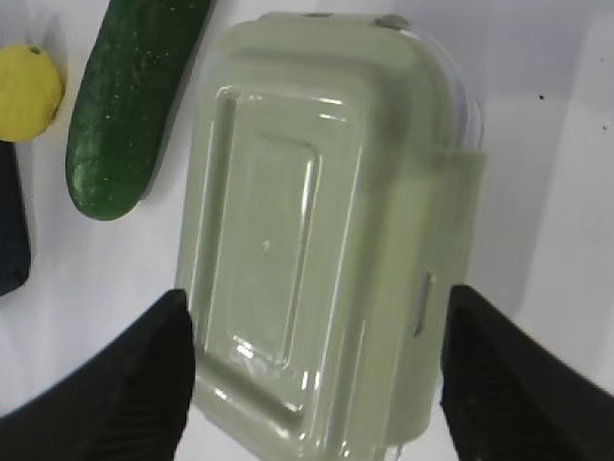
In this photo, of pixel (98, 149) and pixel (363, 6), the one closer to the camera is pixel (363, 6).
Of pixel (260, 31) and pixel (369, 69), nearest the camera position is pixel (369, 69).
The straight-line distance between pixel (98, 149) and pixel (606, 220) is 0.24 m.
From the look of it, pixel (461, 71) is 0.20 m from the camera.
Pixel (341, 157) appears at a camera distance of 0.16 m.
From the lens, pixel (606, 220) is about 0.17 m away.
